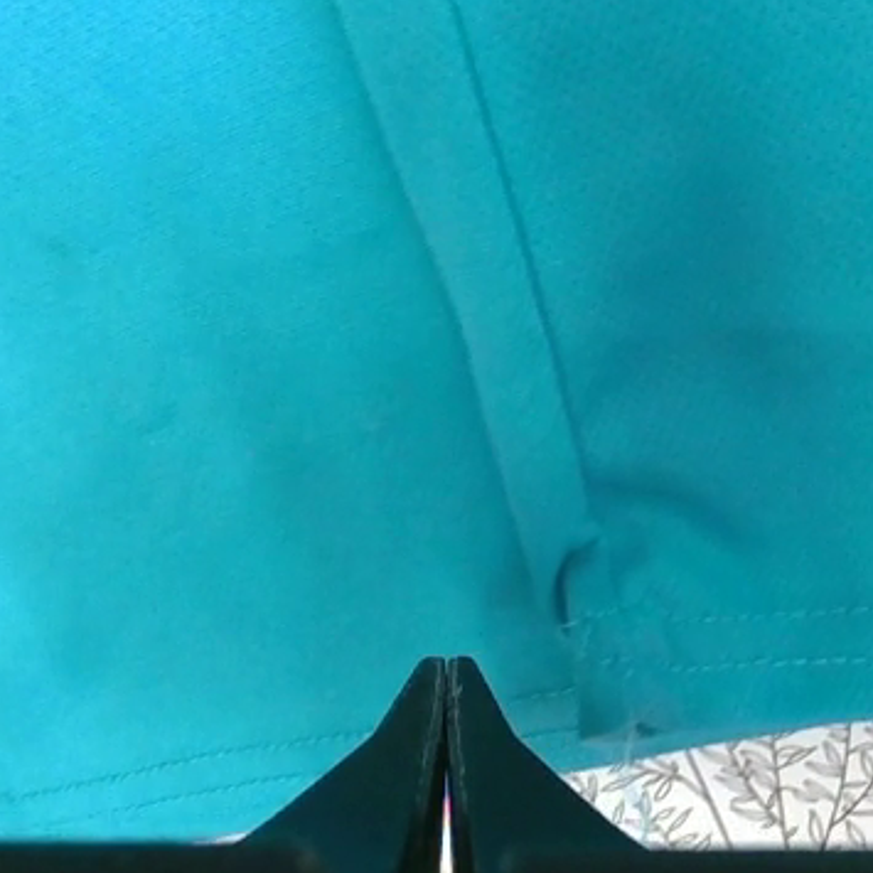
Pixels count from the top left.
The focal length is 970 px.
fingertips → the teal fabric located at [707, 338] (mm) = 63
